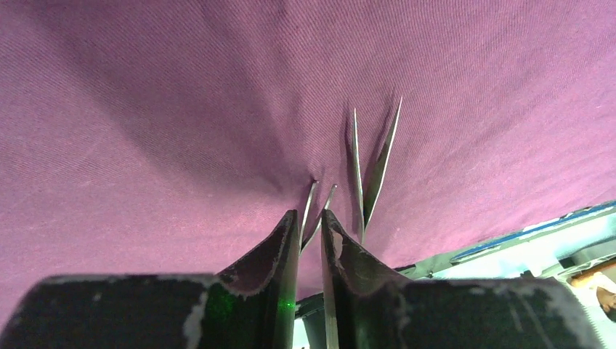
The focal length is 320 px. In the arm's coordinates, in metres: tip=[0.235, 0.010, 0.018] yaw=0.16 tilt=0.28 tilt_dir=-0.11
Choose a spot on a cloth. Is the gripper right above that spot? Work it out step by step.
Cloth: at (178, 101)
Going straight down, the gripper lands at: (304, 198)
Gap right in the image ≈ -0.036 m
Gap up in the image ≈ 0.073 m
Image right, in the arm's axes = (cos(yaw), sin(yaw)) = (cos(0.16), sin(0.16)) = (0.987, 0.159)
Image up, in the arm's axes = (-sin(yaw), cos(yaw)) = (-0.159, 0.987)
Move = gap right × image right + gap up × image up = -0.036 × (0.987, 0.159) + 0.073 × (-0.159, 0.987) = (-0.047, 0.066) m
New position = tip + move = (0.235, 0.010) + (-0.047, 0.066) = (0.188, 0.076) m
Distance to move = √((-0.047)² + 0.066²) = 0.081 m
Lined up (within 0.02 m)? 0.081 ≥ 0.02, so no
